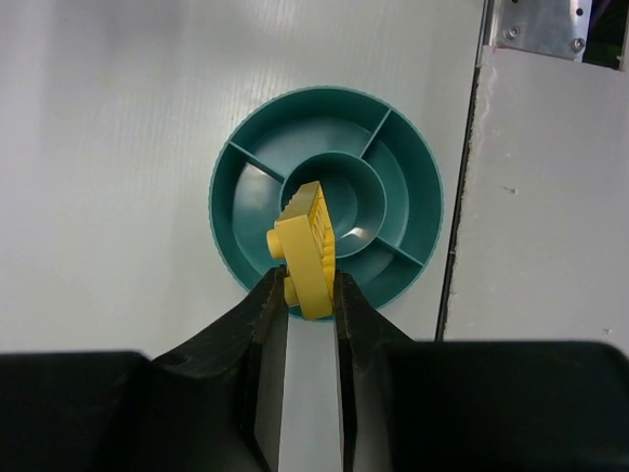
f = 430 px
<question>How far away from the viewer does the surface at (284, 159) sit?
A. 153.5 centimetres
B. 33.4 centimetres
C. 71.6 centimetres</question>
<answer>B</answer>
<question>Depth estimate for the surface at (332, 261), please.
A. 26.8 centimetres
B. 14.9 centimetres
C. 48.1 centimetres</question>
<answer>B</answer>
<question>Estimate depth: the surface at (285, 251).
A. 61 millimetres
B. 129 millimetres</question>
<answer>B</answer>
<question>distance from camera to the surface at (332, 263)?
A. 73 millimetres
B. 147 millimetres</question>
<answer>B</answer>
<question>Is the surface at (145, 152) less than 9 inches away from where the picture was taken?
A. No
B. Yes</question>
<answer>A</answer>
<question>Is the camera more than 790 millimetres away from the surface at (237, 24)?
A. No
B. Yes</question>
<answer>A</answer>
